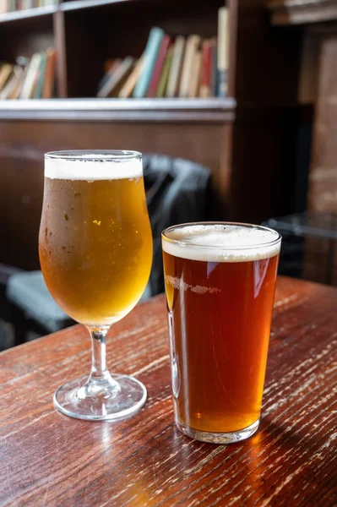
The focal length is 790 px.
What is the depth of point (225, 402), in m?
0.589
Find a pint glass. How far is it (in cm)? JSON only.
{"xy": [220, 324], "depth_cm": 57.6}
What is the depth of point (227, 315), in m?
0.574
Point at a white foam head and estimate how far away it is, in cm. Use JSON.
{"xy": [221, 242], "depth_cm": 59.2}
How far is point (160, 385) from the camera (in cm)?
68.2
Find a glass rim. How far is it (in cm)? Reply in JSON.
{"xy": [216, 246], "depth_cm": 56.8}
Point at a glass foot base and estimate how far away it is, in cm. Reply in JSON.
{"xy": [100, 399], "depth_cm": 65.7}
